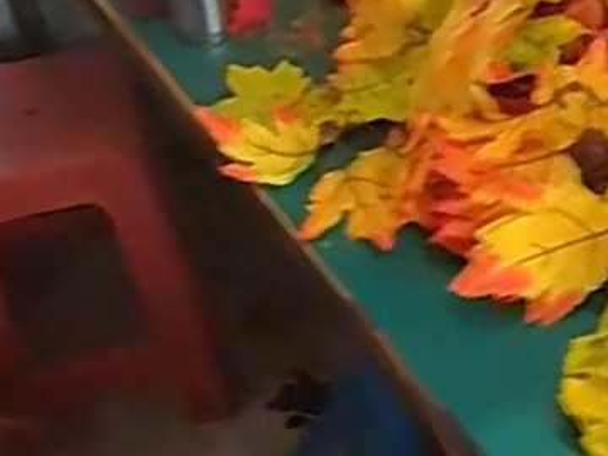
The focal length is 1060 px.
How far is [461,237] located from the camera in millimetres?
702

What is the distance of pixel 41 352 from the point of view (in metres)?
1.62

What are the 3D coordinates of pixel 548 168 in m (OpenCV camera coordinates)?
(0.158, -0.039, 0.687)

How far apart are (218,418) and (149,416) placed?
0.11m

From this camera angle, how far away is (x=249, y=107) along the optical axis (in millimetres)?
873

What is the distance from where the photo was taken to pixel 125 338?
5.263 ft

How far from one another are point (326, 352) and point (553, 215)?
0.91 metres

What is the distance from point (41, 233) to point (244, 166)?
1.01 meters

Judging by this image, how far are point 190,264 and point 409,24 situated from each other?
0.73 meters

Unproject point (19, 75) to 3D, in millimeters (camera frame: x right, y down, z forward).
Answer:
(-391, -210, 1462)

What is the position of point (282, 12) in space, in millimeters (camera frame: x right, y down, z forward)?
(-20, -206, 1016)

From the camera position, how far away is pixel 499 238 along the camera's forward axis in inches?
26.86

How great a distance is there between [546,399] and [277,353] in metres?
0.97

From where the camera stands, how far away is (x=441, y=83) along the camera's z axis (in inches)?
29.59

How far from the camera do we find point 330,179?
2.618 feet

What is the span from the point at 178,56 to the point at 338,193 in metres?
0.28

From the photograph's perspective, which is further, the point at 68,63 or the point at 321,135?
the point at 68,63

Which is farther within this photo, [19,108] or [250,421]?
[250,421]

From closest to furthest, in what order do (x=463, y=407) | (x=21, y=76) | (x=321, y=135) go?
(x=463, y=407)
(x=321, y=135)
(x=21, y=76)

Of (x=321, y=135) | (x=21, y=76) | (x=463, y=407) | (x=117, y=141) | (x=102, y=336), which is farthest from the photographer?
(x=102, y=336)

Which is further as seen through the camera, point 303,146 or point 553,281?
point 303,146

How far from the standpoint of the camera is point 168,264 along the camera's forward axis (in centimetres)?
149.8

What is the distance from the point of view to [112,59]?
1.43 m
